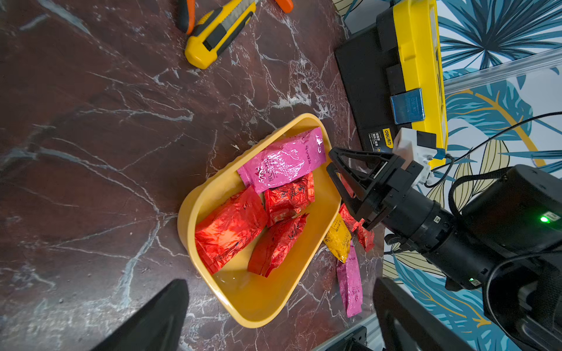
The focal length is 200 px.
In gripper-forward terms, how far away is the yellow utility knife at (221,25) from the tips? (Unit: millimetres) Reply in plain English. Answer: The remaining forward travel before the fingers are even with the yellow utility knife at (221,25) is 221mm.
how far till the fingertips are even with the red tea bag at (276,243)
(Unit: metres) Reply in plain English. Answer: The remaining forward travel before the fingers are even with the red tea bag at (276,243) is 0.124m.
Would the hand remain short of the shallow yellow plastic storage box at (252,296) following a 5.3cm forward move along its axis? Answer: yes
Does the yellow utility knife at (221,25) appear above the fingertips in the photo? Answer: Yes.
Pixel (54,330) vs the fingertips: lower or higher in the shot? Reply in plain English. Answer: In the shot, pixel (54,330) appears lower than the fingertips.
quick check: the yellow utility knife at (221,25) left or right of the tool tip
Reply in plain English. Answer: Relative to my fingers, the yellow utility knife at (221,25) is on my left.
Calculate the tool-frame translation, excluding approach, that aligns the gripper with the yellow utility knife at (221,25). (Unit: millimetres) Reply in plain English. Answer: To line the gripper up with the yellow utility knife at (221,25) in its own frame, it should move 70mm left and 131mm up.
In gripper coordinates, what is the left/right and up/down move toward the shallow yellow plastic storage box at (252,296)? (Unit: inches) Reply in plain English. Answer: The sideways and vertical offset from the gripper's axis to the shallow yellow plastic storage box at (252,296) is 1.3in left and 5.7in down.
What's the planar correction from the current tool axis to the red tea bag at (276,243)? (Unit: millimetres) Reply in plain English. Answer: The sideways and vertical offset from the gripper's axis to the red tea bag at (276,243) is 5mm left and 97mm down.
